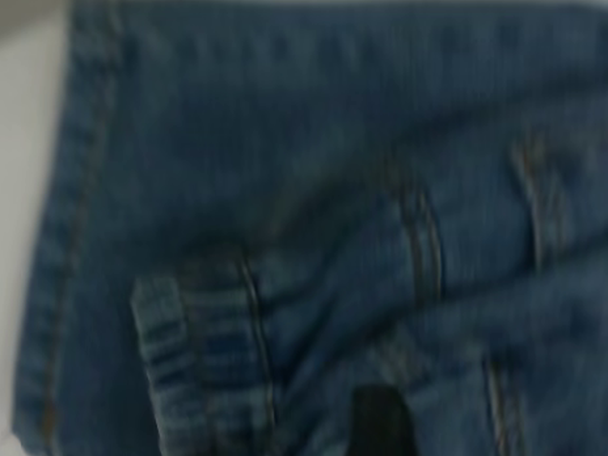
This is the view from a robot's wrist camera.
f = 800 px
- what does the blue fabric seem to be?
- denim
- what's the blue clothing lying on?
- a whitish surface
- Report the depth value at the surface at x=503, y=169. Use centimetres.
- ~31.9 cm.
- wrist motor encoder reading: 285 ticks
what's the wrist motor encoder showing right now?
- the wrist motor encoder reads 285 ticks.
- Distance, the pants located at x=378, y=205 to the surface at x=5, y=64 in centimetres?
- ~15.6 cm.
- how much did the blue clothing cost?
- i can't tell the price from a photo.
